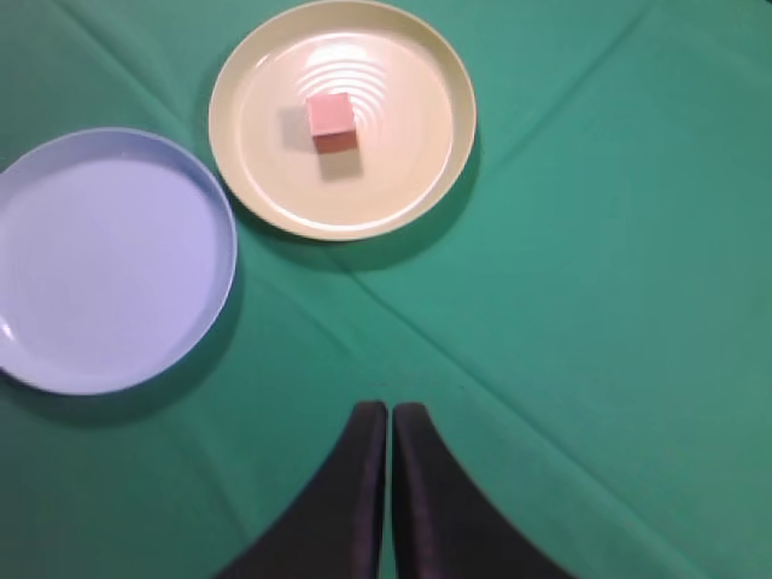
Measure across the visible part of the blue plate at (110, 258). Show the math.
True span ~ 18.3 cm
Edges: (118, 128), (118, 390)
Span in pixels = 390 - 128 = 262 px
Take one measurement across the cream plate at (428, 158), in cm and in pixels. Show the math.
True span ~ 18.7 cm
Edges: (209, 120), (475, 120)
Span in pixels = 475 - 209 = 266 px
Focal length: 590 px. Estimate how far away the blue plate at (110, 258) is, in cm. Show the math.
Depth = focal length * true span / span in pixels = 590 * 18.3 / 262 = 41.2 cm
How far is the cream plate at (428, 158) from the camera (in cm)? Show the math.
Depth = focal length * true span / span in pixels = 590 * 18.7 / 266 = 41.5 cm
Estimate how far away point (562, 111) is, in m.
0.432
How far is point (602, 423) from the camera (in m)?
0.376
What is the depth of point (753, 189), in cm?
40.8
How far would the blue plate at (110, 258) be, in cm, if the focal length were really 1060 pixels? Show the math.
Depth = focal length * true span / span in pixels = 1060 * 18.3 / 262 = 74.0 cm
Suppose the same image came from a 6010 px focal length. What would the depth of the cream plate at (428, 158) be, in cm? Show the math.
Depth = focal length * true span / span in pixels = 6010 * 18.7 / 266 = 422.5 cm
